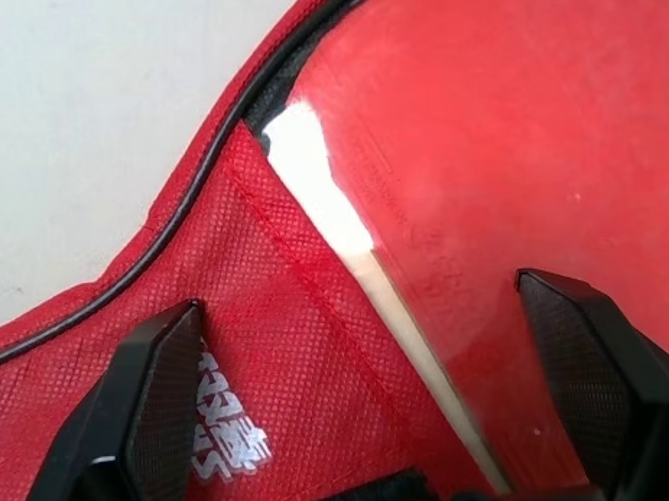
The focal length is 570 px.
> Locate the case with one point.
x=276, y=344
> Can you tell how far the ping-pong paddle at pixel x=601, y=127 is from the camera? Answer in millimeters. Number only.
150
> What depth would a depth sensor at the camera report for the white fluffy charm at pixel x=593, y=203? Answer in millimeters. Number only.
not in view
